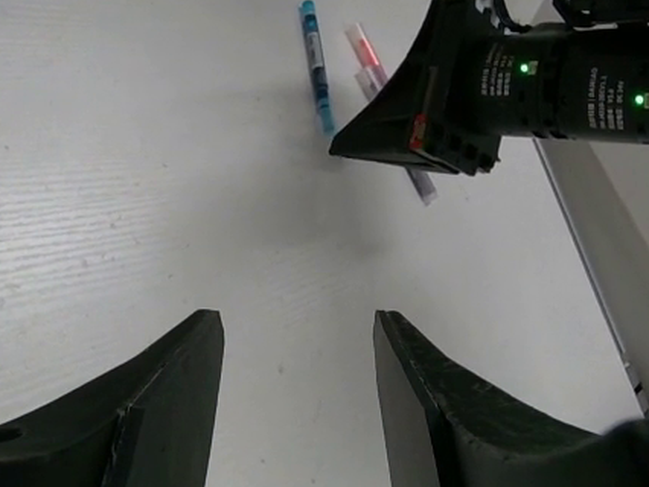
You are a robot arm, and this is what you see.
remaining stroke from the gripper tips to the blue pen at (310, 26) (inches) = 13.2
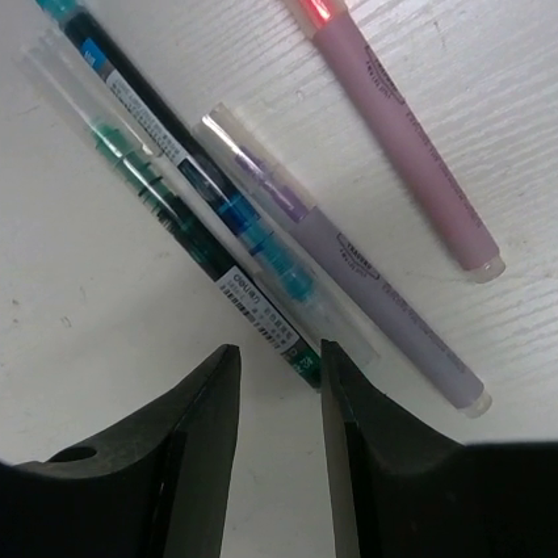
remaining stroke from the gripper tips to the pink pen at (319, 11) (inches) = 2.2
